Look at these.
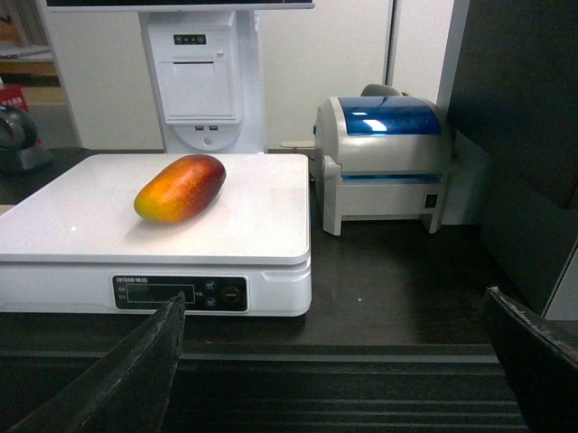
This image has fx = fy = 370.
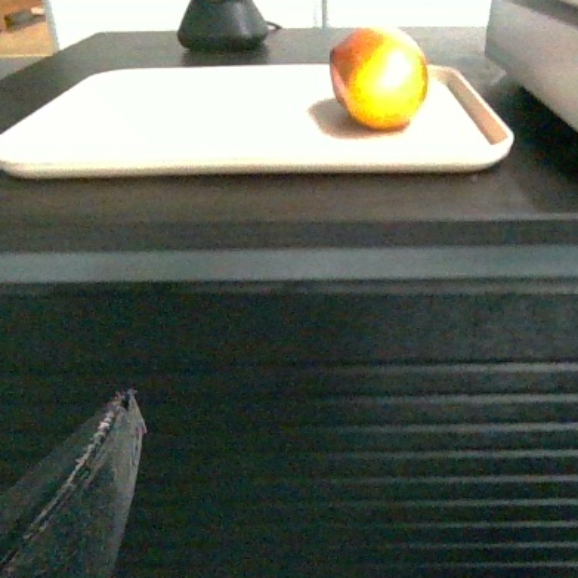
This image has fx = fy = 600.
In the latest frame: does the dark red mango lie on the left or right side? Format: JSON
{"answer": "right"}
